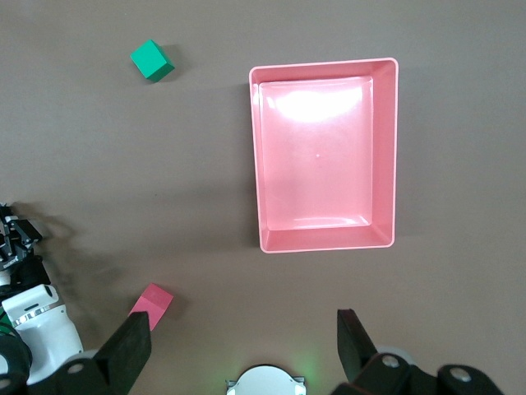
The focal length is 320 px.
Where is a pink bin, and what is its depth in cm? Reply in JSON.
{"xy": [324, 117], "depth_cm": 62.1}
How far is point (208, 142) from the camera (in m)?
0.64
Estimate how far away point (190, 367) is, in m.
0.75
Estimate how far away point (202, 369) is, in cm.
75.4
